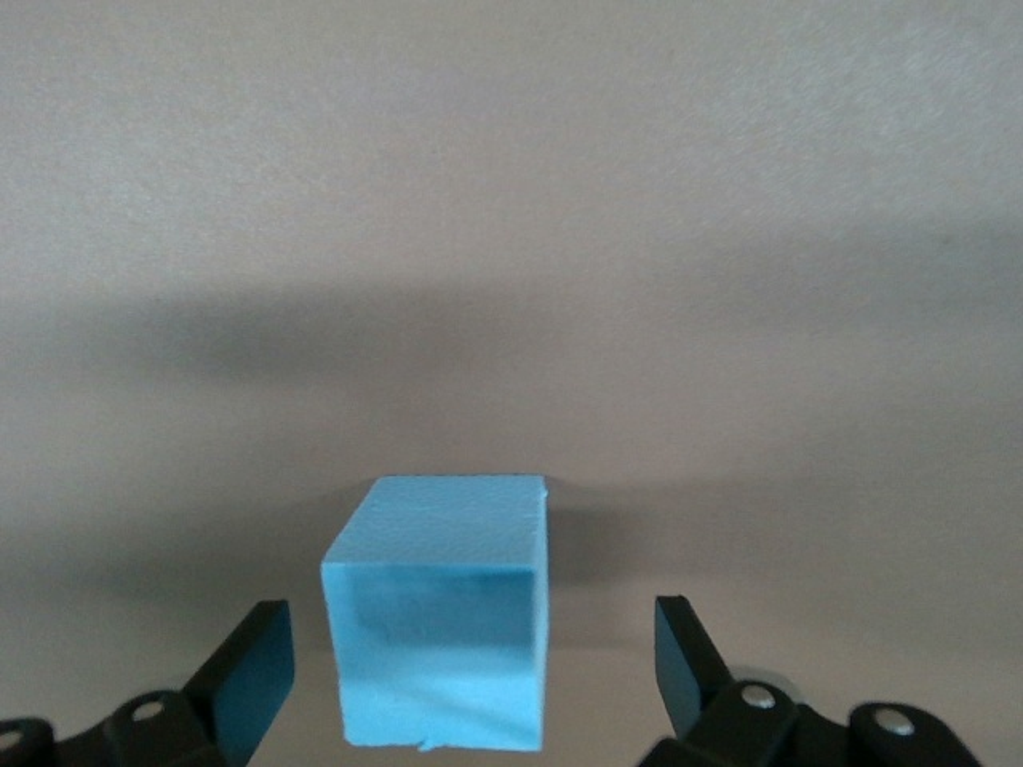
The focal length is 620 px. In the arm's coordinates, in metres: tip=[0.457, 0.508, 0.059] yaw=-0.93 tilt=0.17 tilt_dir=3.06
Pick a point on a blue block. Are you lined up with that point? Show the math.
Blue block: at (441, 630)
Going straight down, the gripper lands at: (474, 611)
Gap right in the picture ~ -0.008 m
Gap up in the picture ~ -0.002 m
Picture right, in the arm's axes = (cos(yaw), sin(yaw)) = (cos(-0.93), sin(-0.93)) = (0.598, -0.802)
Picture up, in the arm's axes = (-sin(yaw), cos(yaw)) = (0.802, 0.598)
Move = gap right * picture right + gap up * picture up = -0.008 * (0.598, -0.802) + (-0.002) * (0.802, 0.598) = (-0.006, 0.005) m
New position = tip + move = (0.457, 0.508) + (-0.006, 0.005) = (0.451, 0.513) m
Distance to move = sqrt((-0.006)**2 + 0.005**2) = 0.008 m
Lined up (within 0.02 m)? 0.008 < 0.02, so yes
